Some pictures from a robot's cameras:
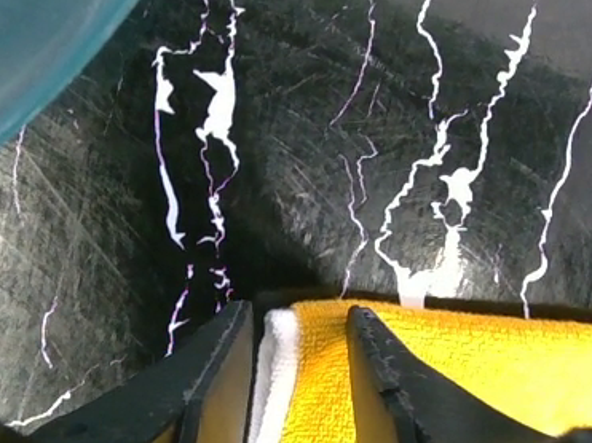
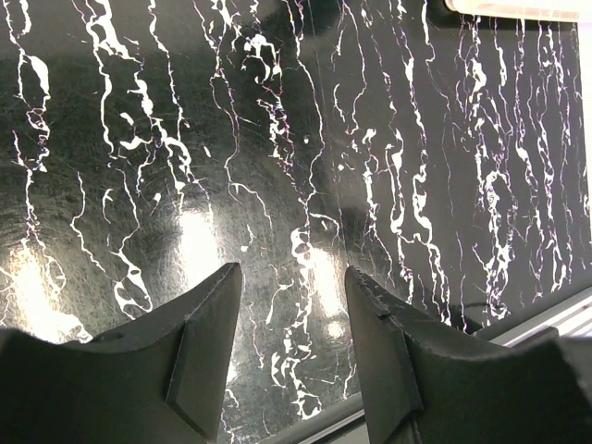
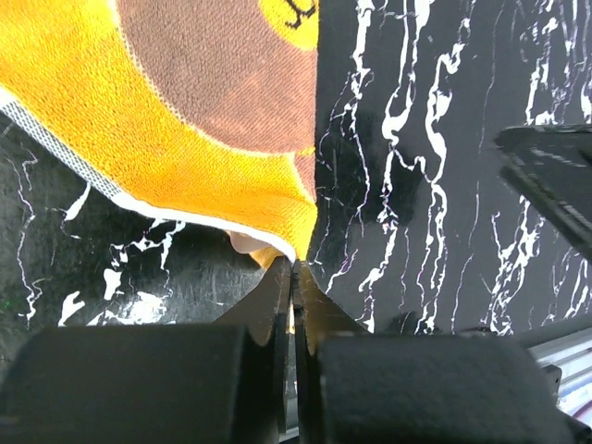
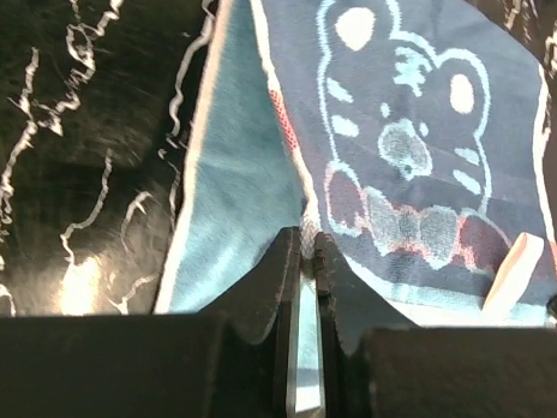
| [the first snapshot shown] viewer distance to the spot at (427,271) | 16.4 cm |
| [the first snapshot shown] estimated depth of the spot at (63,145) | 13.5 cm |
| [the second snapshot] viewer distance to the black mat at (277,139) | 35.4 cm |
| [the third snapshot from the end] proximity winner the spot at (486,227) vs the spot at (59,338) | The spot at (59,338) |
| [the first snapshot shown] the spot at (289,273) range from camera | 15.4 cm |
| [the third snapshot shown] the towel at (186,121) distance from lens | 16.0 cm |
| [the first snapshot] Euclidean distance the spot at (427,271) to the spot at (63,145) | 9.4 cm |
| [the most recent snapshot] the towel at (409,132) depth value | 27.1 cm |
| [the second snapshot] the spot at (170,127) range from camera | 30.9 cm |
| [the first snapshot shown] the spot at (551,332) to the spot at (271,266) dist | 8.0 cm |
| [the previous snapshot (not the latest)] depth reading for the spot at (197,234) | 18.0 cm |
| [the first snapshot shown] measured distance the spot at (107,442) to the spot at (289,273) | 8.9 cm |
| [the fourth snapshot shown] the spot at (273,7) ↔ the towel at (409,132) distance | 10.8 cm |
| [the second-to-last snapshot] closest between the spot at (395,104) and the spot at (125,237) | The spot at (125,237) |
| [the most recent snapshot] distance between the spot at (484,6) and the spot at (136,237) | 29.5 cm |
